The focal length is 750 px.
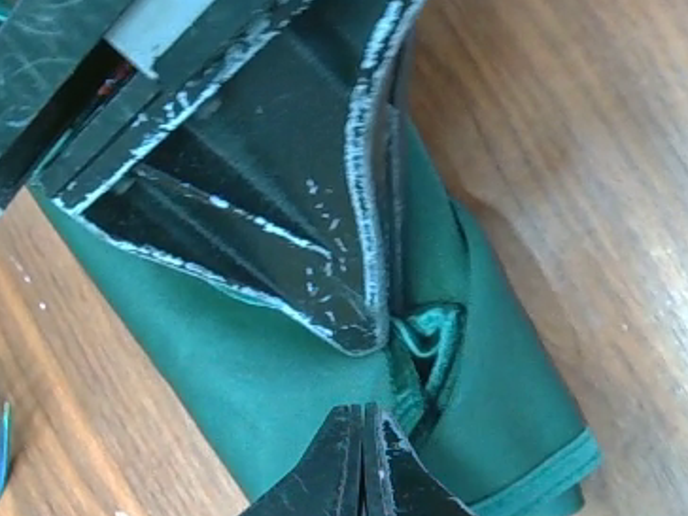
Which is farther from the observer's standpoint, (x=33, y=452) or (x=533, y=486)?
(x=33, y=452)

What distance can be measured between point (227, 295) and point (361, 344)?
0.038 meters

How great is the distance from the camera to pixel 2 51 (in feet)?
0.354

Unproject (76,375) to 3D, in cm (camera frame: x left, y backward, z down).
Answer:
(8.5, -23.5, 3.7)

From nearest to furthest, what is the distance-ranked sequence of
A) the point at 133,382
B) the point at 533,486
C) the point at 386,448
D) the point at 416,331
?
the point at 386,448 < the point at 533,486 < the point at 416,331 < the point at 133,382

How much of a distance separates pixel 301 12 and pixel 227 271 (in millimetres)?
69

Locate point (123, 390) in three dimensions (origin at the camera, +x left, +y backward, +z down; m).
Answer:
(0.068, -0.230, 0.041)

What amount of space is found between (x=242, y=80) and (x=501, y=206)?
0.273 feet

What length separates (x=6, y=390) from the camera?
245 mm

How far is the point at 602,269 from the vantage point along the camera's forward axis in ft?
0.599

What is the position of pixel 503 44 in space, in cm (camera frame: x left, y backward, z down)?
(-4.0, -18.9, -5.3)

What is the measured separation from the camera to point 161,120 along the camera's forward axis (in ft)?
0.404

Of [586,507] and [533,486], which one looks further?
[586,507]

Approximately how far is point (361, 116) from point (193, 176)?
0.040 metres

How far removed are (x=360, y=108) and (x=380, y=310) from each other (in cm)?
6.5

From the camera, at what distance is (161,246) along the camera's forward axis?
0.157 m

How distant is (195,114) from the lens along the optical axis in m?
0.141

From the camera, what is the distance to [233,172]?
149 millimetres

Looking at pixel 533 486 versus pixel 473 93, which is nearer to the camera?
pixel 533 486

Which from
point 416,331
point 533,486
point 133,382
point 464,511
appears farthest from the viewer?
point 133,382

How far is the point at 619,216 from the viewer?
0.593 ft

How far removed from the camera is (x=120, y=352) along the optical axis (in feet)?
0.753

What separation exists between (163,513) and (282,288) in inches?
3.92
